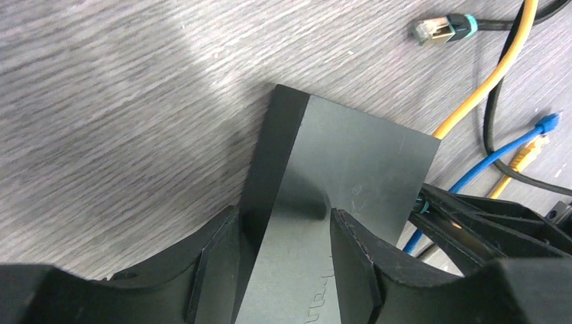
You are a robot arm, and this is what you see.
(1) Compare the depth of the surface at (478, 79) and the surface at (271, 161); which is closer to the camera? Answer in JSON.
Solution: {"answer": "surface at (271, 161)"}
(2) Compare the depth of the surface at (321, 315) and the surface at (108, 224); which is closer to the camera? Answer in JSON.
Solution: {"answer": "surface at (108, 224)"}
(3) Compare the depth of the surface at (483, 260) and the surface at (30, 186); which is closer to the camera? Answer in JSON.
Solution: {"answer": "surface at (30, 186)"}
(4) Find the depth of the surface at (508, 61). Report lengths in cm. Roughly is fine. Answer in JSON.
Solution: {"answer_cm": 19}
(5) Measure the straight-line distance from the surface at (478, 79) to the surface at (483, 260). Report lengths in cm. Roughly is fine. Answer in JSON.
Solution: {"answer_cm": 13}
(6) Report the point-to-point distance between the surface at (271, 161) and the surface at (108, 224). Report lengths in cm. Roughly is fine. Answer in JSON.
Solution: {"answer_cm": 7}
